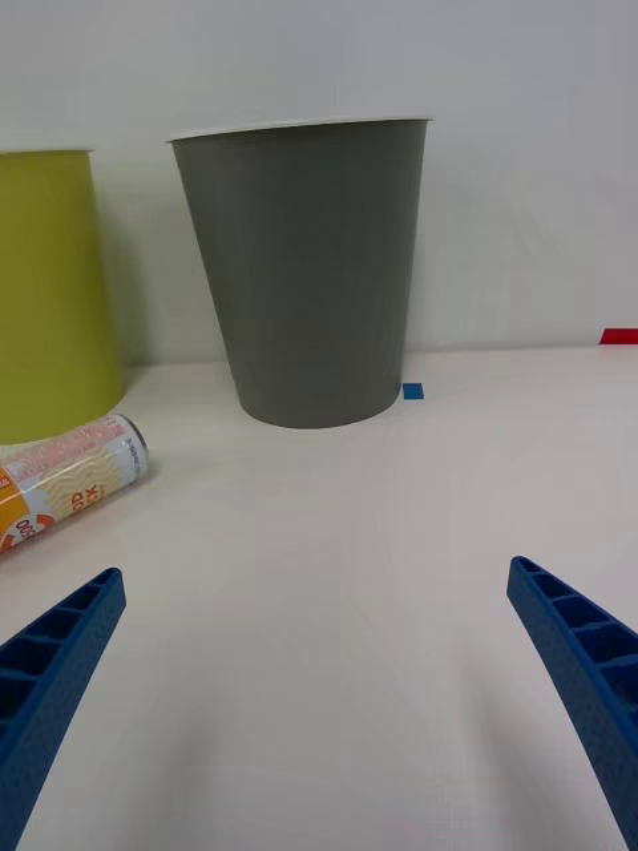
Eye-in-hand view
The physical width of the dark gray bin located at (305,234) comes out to 16.5 cm.
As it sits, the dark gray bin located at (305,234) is 22.3 cm tall.
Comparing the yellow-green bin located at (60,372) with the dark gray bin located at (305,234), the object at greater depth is the yellow-green bin.
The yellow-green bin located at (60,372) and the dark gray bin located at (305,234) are 25.3 cm apart.
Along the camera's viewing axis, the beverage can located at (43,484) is 32.3 cm out.
